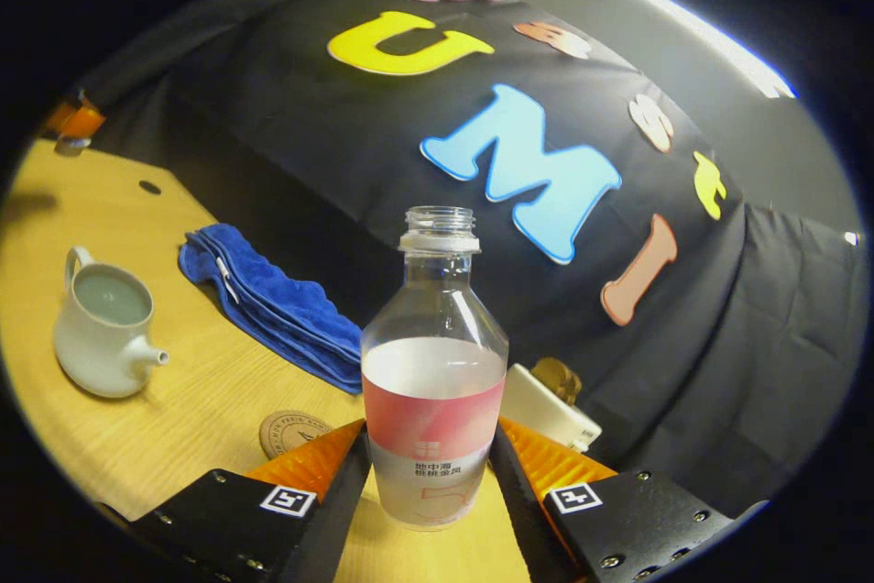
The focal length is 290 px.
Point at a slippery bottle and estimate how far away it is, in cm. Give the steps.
Position in the image: (432, 336)
Edges: (362, 368), (506, 368)
Size in pixels = 506 - 362 = 144 px
Real size ~ 5.1 cm
Depth = focal length * real size / size in pixels = 290 * 5.1 / 144 = 10.3 cm
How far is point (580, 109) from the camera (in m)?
0.483
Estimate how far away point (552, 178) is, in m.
0.492
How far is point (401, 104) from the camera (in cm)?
44.8
